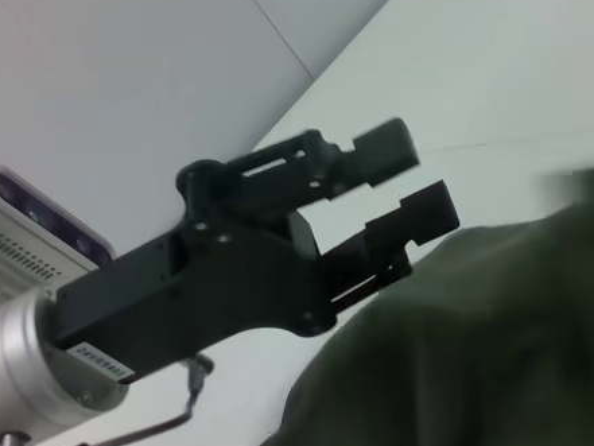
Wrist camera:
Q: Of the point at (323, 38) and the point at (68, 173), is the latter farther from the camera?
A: no
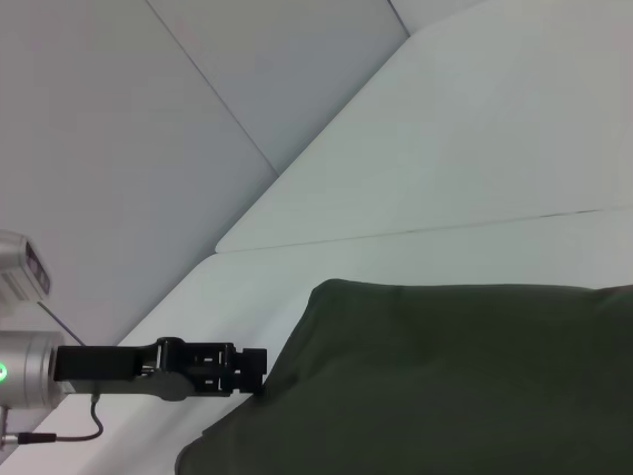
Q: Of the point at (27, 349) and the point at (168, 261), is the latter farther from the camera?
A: yes
